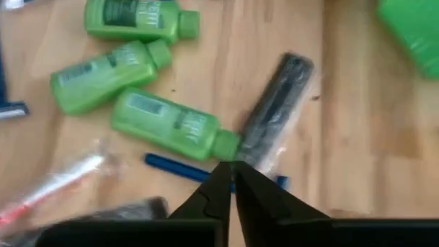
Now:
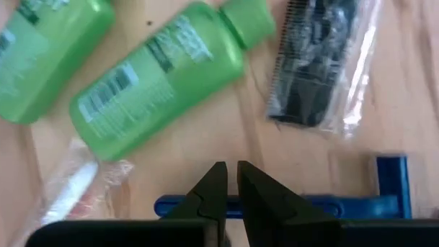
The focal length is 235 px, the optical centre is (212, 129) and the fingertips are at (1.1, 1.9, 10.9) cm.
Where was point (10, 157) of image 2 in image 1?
[37, 131]
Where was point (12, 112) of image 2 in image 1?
[69, 105]
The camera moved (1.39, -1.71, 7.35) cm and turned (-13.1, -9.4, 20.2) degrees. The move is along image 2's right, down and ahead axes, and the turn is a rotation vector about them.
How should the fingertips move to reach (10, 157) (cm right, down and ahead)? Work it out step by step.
In image 1: (37, 131)
Lens distortion: small
Without the rotation = (37, 131) rotated by (13.1, 9.4, -20.2) degrees = (92, 129)
Parallax in x = 92 - 10 = 82 px
Pixels from centre = 92 - 212 = -120 px
Depth = (focal length * move right - pixels from centre * move ahead) / parallax = (235 * 1.39 - (-120) * 7.35) / 82 = (326.65 - (-882)) / 82 = 1208.65 / 82 = 14.7 cm
Right of the camera ~ -12.8 cm
Down from the camera ~ 1.8 cm
Offset = (right, down, depth) - fingertips = (-12.8, 1.8, 14.7) - (1.1, 1.9, 10.9) = (-13.9, -0.1, 3.8) cm
Is that point where the fingertips would close? no
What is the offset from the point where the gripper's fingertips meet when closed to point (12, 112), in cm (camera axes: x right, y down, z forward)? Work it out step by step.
In image 1: (69, 105)
Lens distortion: small
Without the rotation = (69, 105) rotated by (13.1, 9.4, -20.2) degrees = (106, 97)
Parallax in x = 106 - 12 = 94 px
Pixels from centre = 106 - 212 = -106 px
Depth = (focal length * move right - pixels from centre * move ahead) / parallax = (235 * 1.39 - (-106) * 7.35) / 94 = (326.65 - (-779.1)) / 94 = 1105.75 / 94 = 11.8 cm
Right of the camera ~ -10.2 cm
Down from the camera ~ -0.9 cm
Offset = (right, down, depth) - fingertips = (-10.2, -0.9, 11.8) - (1.1, 1.9, 10.9) = (-11.3, -2.8, 0.9) cm
Is that point where the fingertips would close? no
